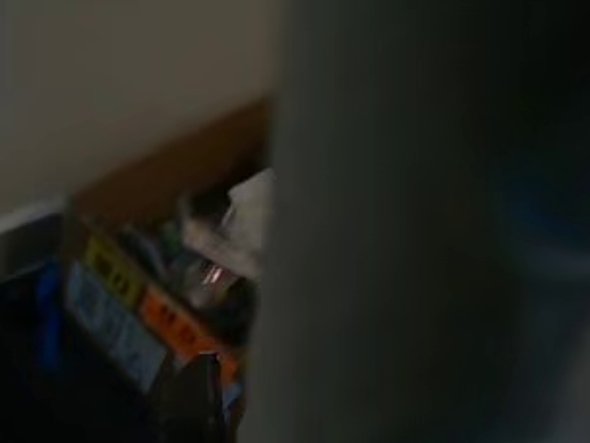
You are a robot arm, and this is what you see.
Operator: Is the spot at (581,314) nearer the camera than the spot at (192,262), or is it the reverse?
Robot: the spot at (581,314)
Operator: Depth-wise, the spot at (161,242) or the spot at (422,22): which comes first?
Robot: the spot at (422,22)
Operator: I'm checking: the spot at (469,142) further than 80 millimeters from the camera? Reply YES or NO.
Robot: NO
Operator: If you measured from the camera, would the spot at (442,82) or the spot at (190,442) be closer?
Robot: the spot at (442,82)
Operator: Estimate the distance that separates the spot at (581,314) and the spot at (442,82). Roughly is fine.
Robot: around 16 millimeters
